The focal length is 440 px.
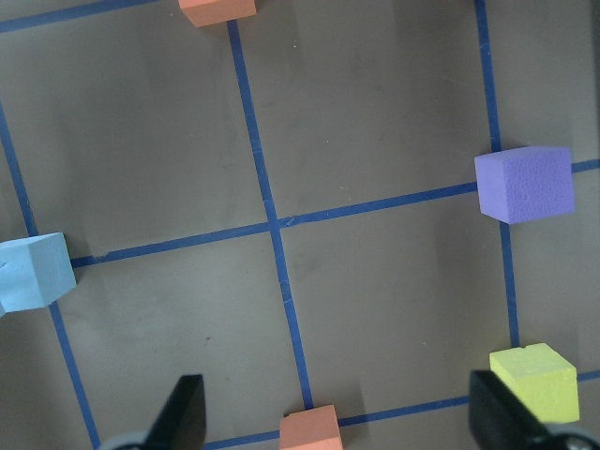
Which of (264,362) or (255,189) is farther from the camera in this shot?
(264,362)

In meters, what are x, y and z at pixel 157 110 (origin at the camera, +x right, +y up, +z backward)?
(-0.143, 0.113, -0.430)

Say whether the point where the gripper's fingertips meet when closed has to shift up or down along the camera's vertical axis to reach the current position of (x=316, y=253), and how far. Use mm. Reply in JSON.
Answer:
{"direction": "up", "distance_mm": 28}

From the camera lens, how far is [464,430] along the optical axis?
1.635ft

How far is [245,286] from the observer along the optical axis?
0.463m

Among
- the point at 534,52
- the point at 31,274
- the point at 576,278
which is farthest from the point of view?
the point at 576,278

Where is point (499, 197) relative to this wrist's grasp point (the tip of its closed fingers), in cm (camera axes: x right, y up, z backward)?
(16.9, 8.3, -24.1)

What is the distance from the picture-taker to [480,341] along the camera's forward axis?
0.479m

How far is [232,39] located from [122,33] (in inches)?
4.14

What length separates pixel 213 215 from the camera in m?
0.449

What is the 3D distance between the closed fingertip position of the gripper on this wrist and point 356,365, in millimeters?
340

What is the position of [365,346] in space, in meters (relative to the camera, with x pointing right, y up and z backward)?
(0.069, -0.133, -0.478)

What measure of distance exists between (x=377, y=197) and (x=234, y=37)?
0.689 ft

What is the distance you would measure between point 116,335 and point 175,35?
1.037 ft

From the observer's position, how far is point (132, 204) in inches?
17.57

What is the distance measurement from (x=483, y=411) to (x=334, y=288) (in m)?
0.332

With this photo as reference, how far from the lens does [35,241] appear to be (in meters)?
0.403

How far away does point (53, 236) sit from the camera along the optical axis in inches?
17.04

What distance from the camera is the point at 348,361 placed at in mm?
481

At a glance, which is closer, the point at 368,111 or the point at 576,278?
the point at 368,111

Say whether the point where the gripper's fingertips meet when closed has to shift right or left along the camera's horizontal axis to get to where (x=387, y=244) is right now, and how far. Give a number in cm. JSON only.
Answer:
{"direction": "right", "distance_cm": 7.8}

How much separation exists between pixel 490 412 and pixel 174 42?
41.2 cm

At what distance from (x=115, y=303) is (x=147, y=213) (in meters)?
0.105

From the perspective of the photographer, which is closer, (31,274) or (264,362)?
(31,274)

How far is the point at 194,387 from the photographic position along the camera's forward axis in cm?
13.5

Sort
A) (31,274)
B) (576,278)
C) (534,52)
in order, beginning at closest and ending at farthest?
(31,274)
(534,52)
(576,278)

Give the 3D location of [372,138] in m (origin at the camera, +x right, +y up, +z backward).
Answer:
(0.071, 0.087, -0.438)
